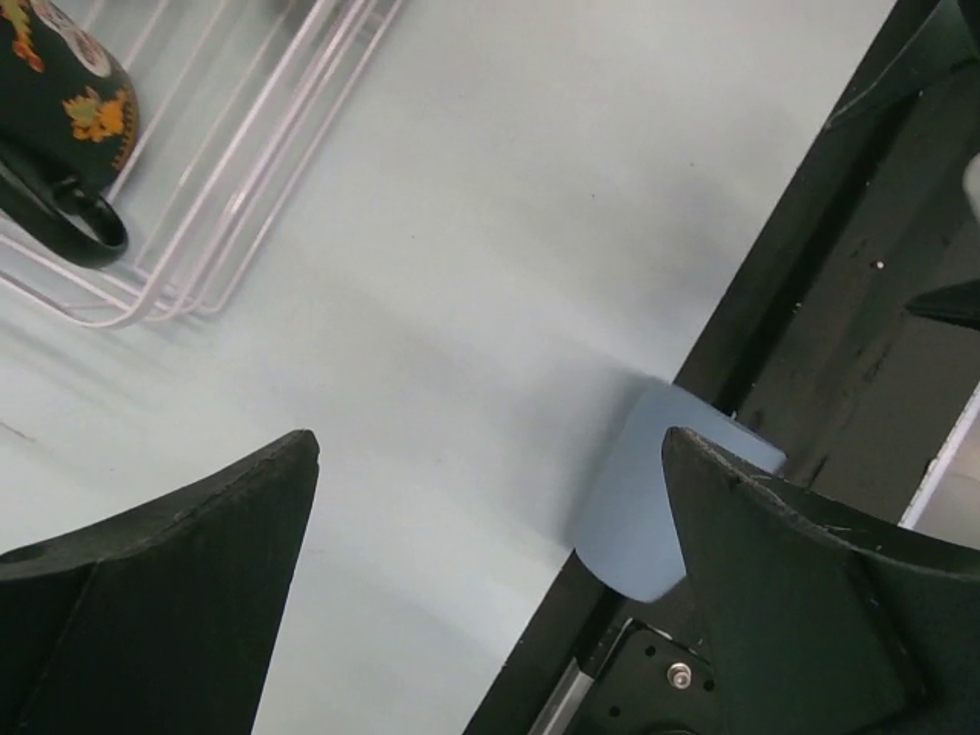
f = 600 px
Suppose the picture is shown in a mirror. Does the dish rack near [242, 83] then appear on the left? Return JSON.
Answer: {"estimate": "no"}
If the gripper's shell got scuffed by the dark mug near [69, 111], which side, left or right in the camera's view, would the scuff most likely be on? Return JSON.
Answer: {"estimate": "left"}
